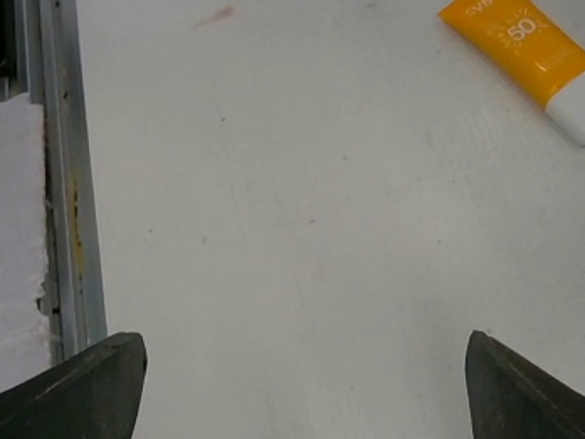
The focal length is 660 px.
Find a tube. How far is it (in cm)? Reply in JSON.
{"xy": [493, 15], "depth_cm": 35.5}
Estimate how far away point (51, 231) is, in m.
0.423
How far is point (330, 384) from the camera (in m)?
0.333
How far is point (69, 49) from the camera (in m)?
0.472
